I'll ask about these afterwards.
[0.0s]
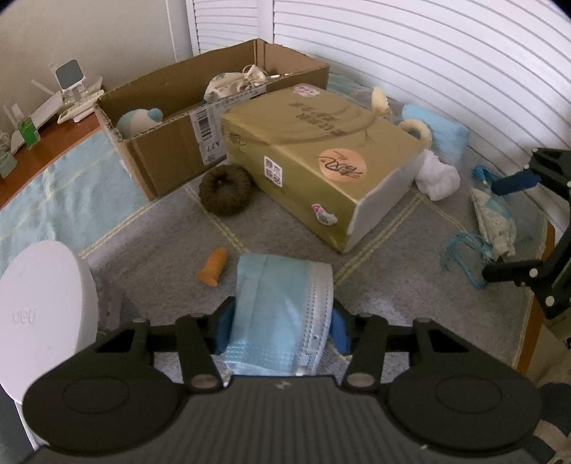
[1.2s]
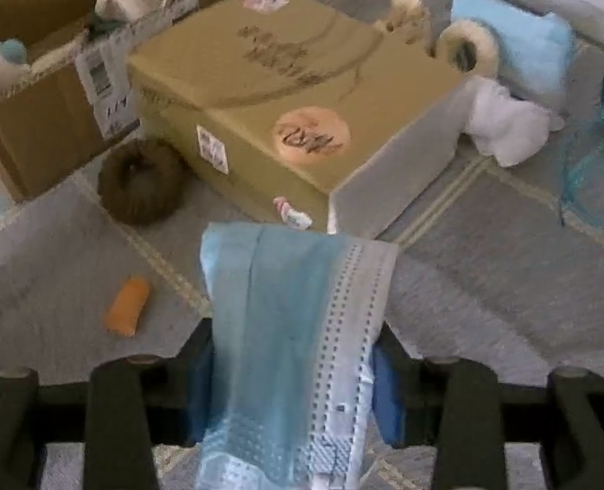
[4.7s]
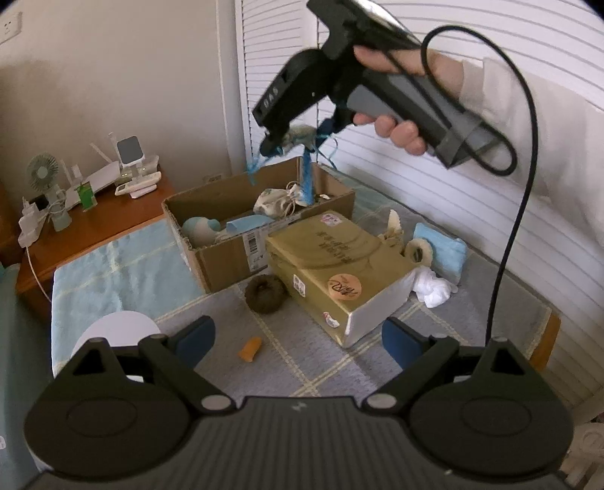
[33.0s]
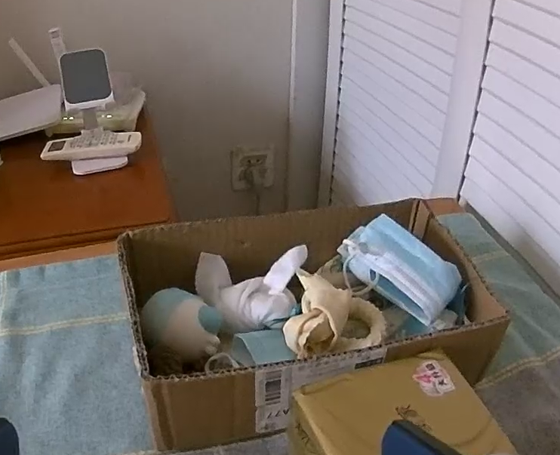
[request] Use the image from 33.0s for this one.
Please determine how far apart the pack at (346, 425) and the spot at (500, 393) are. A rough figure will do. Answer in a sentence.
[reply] A string stretched from the pack at (346, 425) to the spot at (500, 393) would measure 15 cm.
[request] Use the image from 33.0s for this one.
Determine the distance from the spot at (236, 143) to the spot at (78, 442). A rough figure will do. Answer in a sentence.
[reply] The direct distance between the spot at (236, 143) and the spot at (78, 442) works out to 81 cm.
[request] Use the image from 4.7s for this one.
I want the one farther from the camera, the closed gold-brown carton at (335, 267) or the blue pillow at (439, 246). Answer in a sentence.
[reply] Measured from the camera, the farther of the closed gold-brown carton at (335, 267) and the blue pillow at (439, 246) is the blue pillow.
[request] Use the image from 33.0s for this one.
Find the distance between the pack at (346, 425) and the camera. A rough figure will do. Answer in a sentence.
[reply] The z-distance from the camera to the pack at (346, 425) is 26 cm.
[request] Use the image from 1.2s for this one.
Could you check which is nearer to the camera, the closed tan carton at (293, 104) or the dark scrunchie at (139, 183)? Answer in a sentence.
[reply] Of the closed tan carton at (293, 104) and the dark scrunchie at (139, 183), the shallower in depth is the closed tan carton.
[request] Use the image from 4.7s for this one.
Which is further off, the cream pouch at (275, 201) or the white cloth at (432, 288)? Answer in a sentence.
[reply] Seen from the camera, of the cream pouch at (275, 201) and the white cloth at (432, 288) the further one is the cream pouch.
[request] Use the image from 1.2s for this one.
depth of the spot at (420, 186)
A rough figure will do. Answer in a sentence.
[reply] From where the picture was taken, the spot at (420, 186) is about 28 cm away.
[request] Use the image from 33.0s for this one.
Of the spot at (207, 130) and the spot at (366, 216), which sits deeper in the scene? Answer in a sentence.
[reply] Measured from the camera, the farther of the spot at (207, 130) and the spot at (366, 216) is the spot at (207, 130).
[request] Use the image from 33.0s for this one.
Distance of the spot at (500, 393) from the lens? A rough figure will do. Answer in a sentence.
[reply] The depth of the spot at (500, 393) is 35 cm.
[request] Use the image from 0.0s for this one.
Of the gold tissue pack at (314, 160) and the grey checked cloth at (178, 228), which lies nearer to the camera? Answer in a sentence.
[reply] From the camera's viewpoint, the closer of the gold tissue pack at (314, 160) and the grey checked cloth at (178, 228) is the gold tissue pack.
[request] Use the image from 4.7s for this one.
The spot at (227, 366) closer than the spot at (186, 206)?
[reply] Yep
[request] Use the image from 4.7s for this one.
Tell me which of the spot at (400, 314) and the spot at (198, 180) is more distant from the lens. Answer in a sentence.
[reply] Ranking the spot at (400, 314) and the spot at (198, 180) by depth, the farther comes out as the spot at (198, 180).
